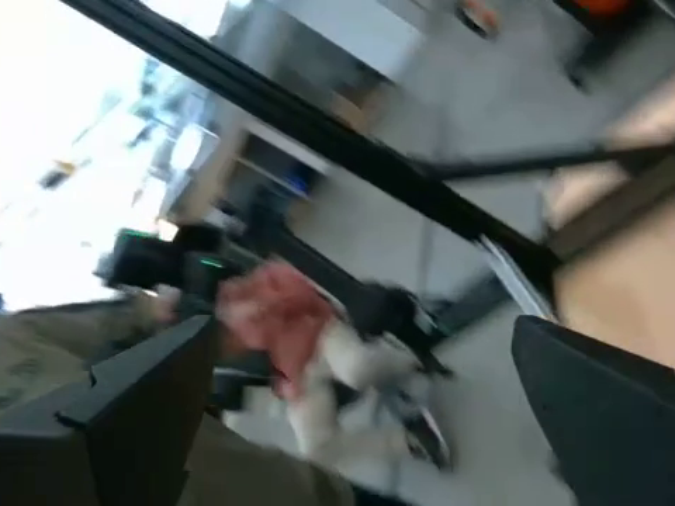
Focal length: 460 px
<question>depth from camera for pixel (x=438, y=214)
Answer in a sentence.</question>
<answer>Pixel (x=438, y=214) appears at a camera distance of 0.560 meters.</answer>
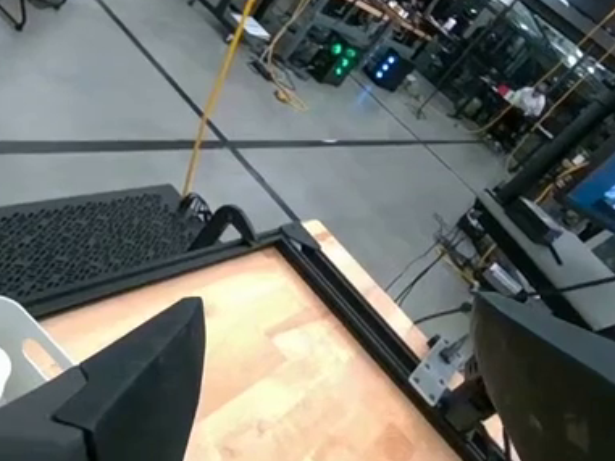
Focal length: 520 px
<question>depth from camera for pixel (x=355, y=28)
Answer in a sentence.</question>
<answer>Pixel (x=355, y=28) appears at a camera distance of 4.863 meters.</answer>
